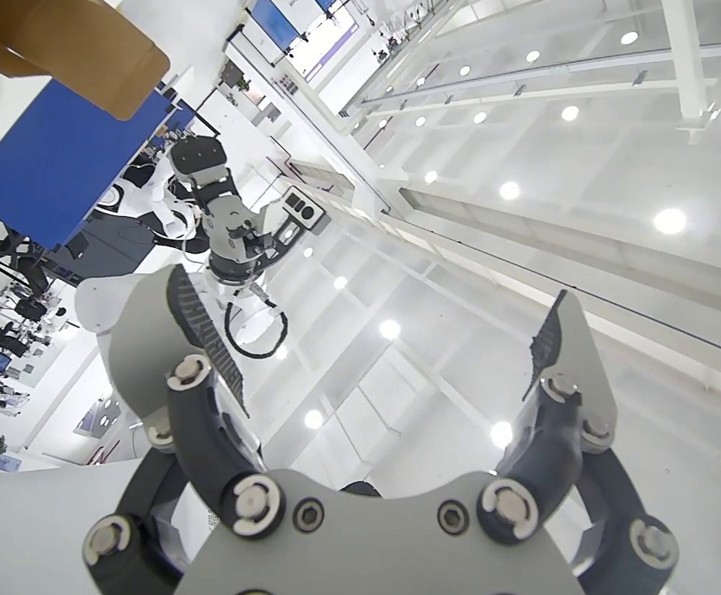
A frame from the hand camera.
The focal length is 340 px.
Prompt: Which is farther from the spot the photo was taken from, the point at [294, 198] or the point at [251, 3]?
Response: The point at [251, 3]

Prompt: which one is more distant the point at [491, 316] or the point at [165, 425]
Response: The point at [491, 316]

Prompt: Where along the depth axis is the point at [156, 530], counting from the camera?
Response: ~0.07 metres

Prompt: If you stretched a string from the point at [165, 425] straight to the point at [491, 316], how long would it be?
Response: ~5.19 metres

